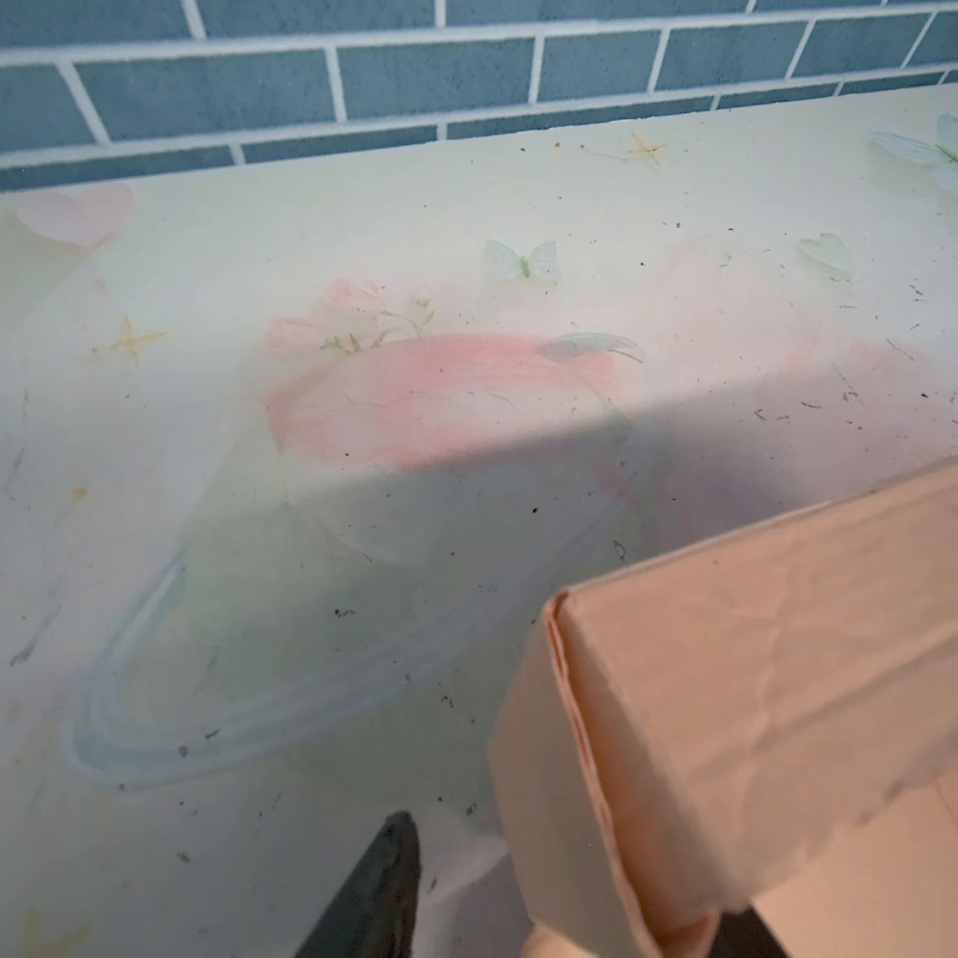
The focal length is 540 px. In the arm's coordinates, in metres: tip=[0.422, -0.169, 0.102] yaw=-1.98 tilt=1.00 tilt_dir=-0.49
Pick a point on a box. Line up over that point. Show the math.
Box: pixel (773, 700)
Where the gripper would land: (486, 847)
Offset right in the image ≈ 0.035 m
Offset up in the image ≈ 0.016 m
Image right, in the arm's axes = (cos(yaw), sin(yaw)) = (cos(-1.98), sin(-1.98)) = (-0.398, -0.917)
Image up, in the arm's axes = (-sin(yaw), cos(yaw)) = (0.917, -0.398)
Move = offset right * image right + offset up * image up = 0.035 * (-0.398, -0.917) + 0.016 * (0.917, -0.398) = (0.001, -0.038) m
New position = tip + move = (0.422, -0.169) + (0.001, -0.038) = (0.423, -0.207) m
Length of the move = sqrt(0.001^2 + (-0.038)^2) = 0.038 m
Lined up already (within 0.02 m)? 0.038 >= 0.02, so no
